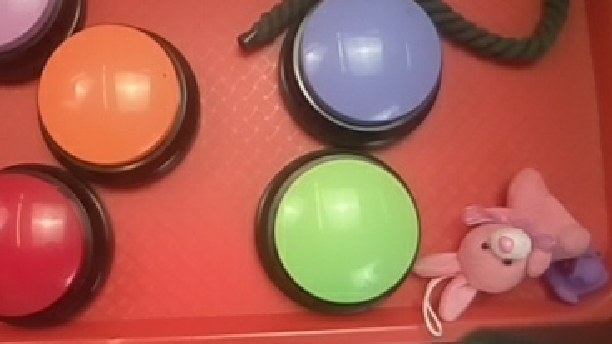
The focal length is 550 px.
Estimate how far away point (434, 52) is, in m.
0.276
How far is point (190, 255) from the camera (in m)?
0.298
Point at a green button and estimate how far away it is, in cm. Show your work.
Location: (345, 220)
Edges: (345, 155), (345, 304)
Size in the image = 304 - 155 = 149 px
Physical size: about 7.4 cm
Distance from the camera = focal length * physical size / size in the image = 550 * 7.4 / 149 = 27.3 cm
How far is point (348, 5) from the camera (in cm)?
27.3
